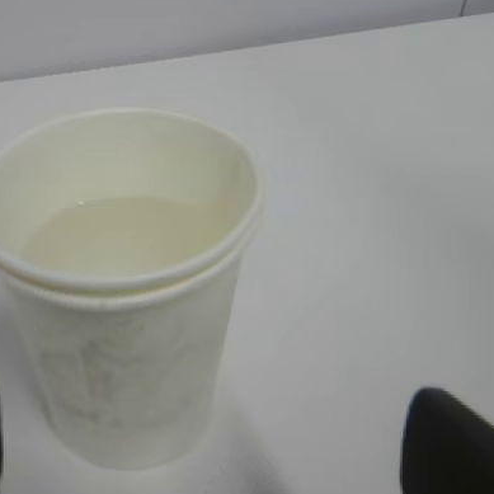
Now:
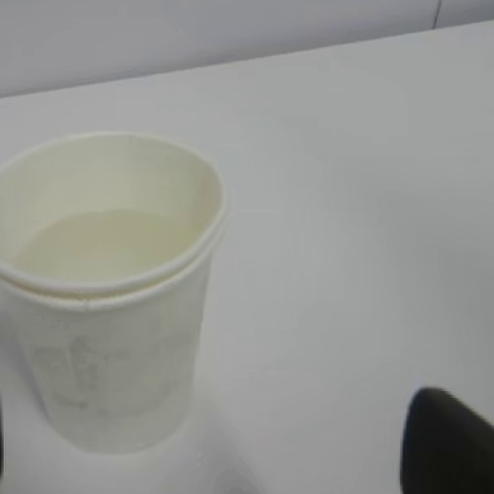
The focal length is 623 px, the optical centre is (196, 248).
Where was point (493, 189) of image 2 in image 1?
out of view
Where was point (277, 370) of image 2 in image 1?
[306, 377]
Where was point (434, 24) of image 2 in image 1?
[462, 12]
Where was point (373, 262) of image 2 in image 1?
[408, 260]
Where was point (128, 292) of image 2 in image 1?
[152, 290]
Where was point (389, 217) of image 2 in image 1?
[422, 212]
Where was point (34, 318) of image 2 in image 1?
[42, 317]
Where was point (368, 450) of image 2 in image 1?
hidden
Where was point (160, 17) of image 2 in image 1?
out of view
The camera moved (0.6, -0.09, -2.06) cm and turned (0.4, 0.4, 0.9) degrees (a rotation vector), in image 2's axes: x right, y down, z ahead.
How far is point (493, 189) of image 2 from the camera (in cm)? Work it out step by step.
In image 1: out of view, so can't triangulate
Depth ~ 32.5 cm
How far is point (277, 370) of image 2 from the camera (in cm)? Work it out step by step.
In image 1: (306, 377)
Lens distortion: small
With the camera's turn undone = (306, 377) rotated by (-0.4, -0.4, -0.9) degrees = (304, 380)
Disparity in x = 304 - 277 = 27 px
Pixels from centre = 304 - 196 = 108 px
Depth = (focal length * move right - pixels from centre * move ahead) / disparity = (623 * 0.6 - 108 * (-2.06)) / 27 = (373.8 - (-222.48)) / 27 = 596.28 / 27 = 22.1 cm
